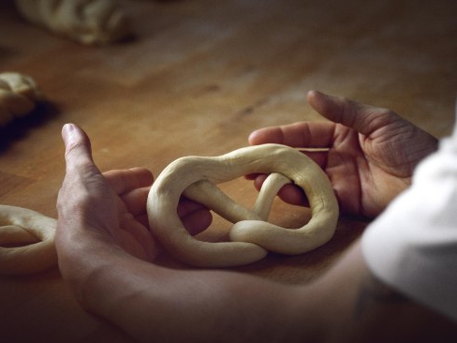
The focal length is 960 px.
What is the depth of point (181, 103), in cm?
105.4
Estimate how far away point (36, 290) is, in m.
0.742
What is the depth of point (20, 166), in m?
0.927
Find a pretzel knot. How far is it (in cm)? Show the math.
Location: (243, 217)
Edges: (147, 210), (336, 201)
Span in pixels = sqrt((336 - 147)**2 + (210 - 201)**2) = 189 px
Real span ~ 15.5 cm
Distance = focal length * real span / span in pixels = 960 * 15.5 / 189 = 78.7 cm
